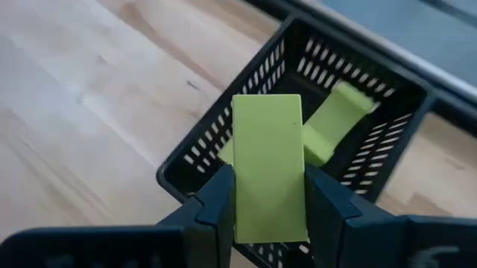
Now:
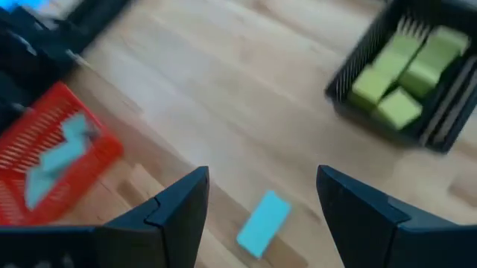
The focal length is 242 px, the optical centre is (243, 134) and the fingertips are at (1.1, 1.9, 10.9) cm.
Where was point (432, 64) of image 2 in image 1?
[326, 134]
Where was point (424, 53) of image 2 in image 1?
[319, 114]
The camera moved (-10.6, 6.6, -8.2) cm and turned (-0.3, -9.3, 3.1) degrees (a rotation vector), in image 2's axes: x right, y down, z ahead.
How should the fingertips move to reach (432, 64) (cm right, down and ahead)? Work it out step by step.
In image 1: (326, 134)
Lens distortion: small
Corrected for the turn = (326, 134) rotated by (0.3, 9.3, -3.1) degrees = (373, 127)
Disparity in y = 127 - 64 = 63 px
Pixels from centre = 127 - 134 = -7 px
Depth = (focal length * move down - pixels from centre * move ahead) / disparity = (242 * 6.6 - (-7) * (-8.2)) / 63 = (1597.2 - 57.4) / 63 = 1539.8 / 63 = 24.4 cm
Right of the camera ≈ 19.4 cm
Down from the camera ≈ -7.2 cm
Offset = (right, down, depth) - fingertips = (19.4, -7.2, 24.4) - (1.1, 1.9, 10.9) = (18.3, -9.1, 13.5) cm
Between the fingers? no
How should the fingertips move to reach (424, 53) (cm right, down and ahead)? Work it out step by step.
In image 1: (319, 114)
Lens distortion: small
Corrected for the turn = (319, 114) rotated by (0.3, 9.3, -3.1) degrees = (364, 106)
Disparity in x = 364 - 424 = -60 px
Pixels from centre = 364 - 243 = 121 px
Depth = (focal length * move right - pixels from centre * move ahead) / disparity = (242 * (-10.6) - 121 * (-8.2)) / (-60) = (-2565.2 - (-992.2)) / (-60) = -1573 / (-60) = 26.2 cm
Right of the camera ≈ 19.9 cm
Down from the camera ≈ -8.9 cm
Offset = (right, down, depth) - fingertips = (19.9, -8.9, 26.2) - (1.1, 1.9, 10.9) = (18.8, -10.8, 15.3) cm
Between the fingers? no
